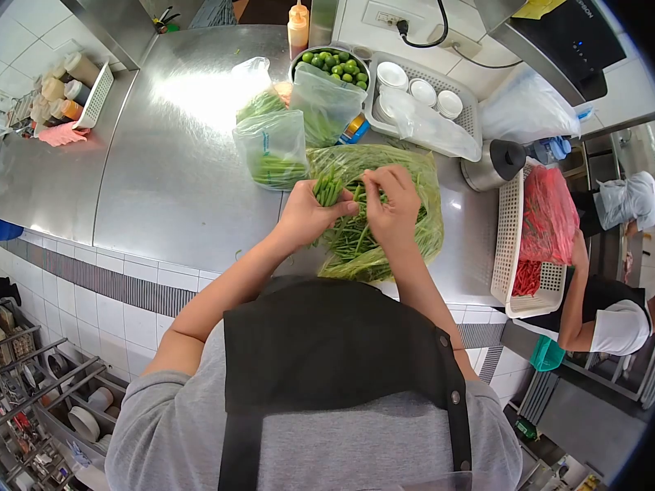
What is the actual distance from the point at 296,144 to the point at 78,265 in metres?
2.16

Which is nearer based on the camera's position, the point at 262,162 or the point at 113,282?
the point at 262,162

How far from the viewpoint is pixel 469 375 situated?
29.3 cm

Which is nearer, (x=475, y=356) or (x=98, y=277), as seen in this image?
(x=98, y=277)

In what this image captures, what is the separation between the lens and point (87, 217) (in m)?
0.49

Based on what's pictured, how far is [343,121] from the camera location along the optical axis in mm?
448

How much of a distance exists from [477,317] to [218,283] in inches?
77.65

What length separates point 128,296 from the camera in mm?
1365

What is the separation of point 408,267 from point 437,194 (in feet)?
0.84

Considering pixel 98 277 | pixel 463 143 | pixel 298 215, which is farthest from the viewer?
pixel 98 277

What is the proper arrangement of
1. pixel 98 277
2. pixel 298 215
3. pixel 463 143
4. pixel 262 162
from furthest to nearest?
pixel 98 277 → pixel 463 143 → pixel 262 162 → pixel 298 215

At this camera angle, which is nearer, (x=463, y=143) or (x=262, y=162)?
(x=262, y=162)

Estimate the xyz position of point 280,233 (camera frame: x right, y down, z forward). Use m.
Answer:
(-0.064, -0.017, 0.335)

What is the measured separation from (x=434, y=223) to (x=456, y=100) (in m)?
0.38

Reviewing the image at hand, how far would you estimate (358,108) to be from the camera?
414mm

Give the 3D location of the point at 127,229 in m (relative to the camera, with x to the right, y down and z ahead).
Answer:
(-0.529, -0.045, 0.513)

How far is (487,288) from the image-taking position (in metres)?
0.63

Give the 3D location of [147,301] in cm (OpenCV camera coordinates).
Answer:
(-122.7, 38.8, 137.8)

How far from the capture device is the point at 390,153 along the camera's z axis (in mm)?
492

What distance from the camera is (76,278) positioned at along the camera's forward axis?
1274 millimetres

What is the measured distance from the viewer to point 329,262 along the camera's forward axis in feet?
1.86

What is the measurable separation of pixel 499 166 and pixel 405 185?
1.230ft

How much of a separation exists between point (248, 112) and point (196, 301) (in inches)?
16.49
